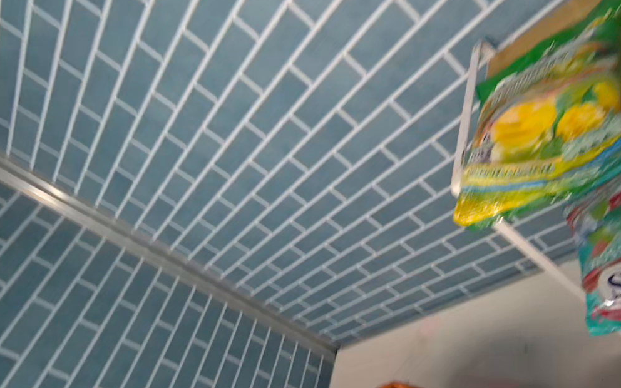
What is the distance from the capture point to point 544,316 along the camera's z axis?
0.613 metres

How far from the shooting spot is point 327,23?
0.518 m

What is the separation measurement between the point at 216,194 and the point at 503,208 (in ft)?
1.918

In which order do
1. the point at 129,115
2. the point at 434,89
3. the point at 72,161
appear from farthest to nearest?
the point at 72,161 > the point at 129,115 > the point at 434,89

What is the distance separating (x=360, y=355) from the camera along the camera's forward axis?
0.965 meters

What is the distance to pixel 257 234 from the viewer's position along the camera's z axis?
85.3cm

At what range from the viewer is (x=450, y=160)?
60.2 cm

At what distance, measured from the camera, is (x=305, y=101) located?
60.4 centimetres

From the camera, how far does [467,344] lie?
0.714 metres

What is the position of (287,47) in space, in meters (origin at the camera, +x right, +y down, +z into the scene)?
(-0.025, -0.170, 0.556)

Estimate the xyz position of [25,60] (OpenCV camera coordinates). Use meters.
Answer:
(-0.414, -0.181, 0.697)

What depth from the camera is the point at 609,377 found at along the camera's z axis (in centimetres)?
48.6

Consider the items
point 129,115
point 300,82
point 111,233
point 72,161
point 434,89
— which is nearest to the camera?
point 434,89

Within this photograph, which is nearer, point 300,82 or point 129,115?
point 300,82

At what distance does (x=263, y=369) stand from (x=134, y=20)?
728mm

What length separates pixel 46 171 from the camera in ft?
2.919

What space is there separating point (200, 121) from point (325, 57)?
240mm

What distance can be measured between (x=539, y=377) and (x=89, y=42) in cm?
77.7

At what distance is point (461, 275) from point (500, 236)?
0.128m

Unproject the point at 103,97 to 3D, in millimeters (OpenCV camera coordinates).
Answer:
(-313, -135, 708)

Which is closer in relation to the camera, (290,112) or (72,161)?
(290,112)

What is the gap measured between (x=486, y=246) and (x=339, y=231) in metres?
0.263

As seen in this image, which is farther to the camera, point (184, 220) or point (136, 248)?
point (136, 248)
